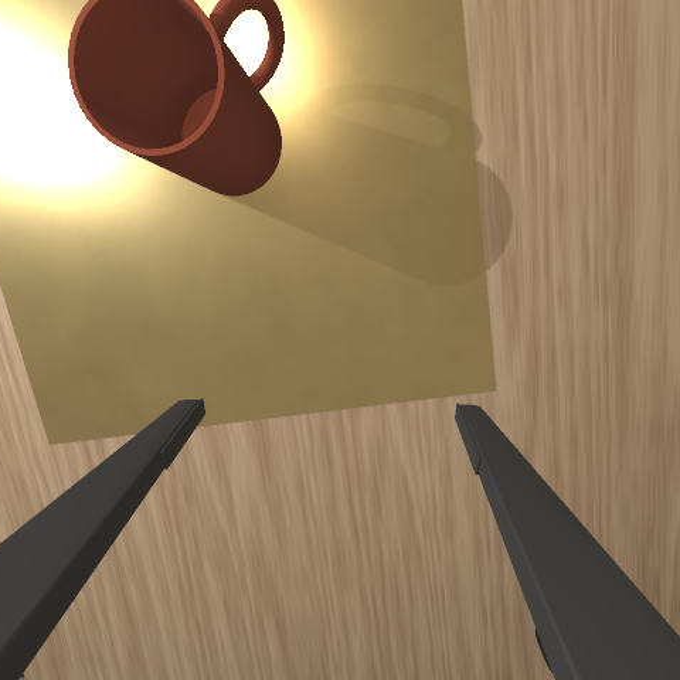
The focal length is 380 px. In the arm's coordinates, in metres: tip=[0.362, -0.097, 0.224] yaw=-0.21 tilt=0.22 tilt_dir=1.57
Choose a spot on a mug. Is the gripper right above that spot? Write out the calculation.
Mug: pixel (172, 88)
Going straight down, the gripper lands at: (362, 323)
Gap right in the picture ≈ -0.128 m
Gap up in the picture ≈ 0.159 m
Picture right, in the arm's axes = (cos(yaw), sin(yaw)) = (cos(-0.21), sin(-0.21)) = (0.978, -0.208)
Picture up, in the arm's axes = (-sin(yaw), cos(yaw)) = (0.208, 0.978)
Move = gap right · picture right + gap up · picture up = -0.128 · (0.978, -0.208) + 0.159 · (0.208, 0.978) = (-0.092, 0.182) m
Target = tip + move = (0.362, -0.097) + (-0.092, 0.182) = (0.270, 0.085) m
Distance to move = √((-0.092)² + 0.182²) = 0.204 m
Lined up (within 0.02 m)? 0.204 ≥ 0.02, so no
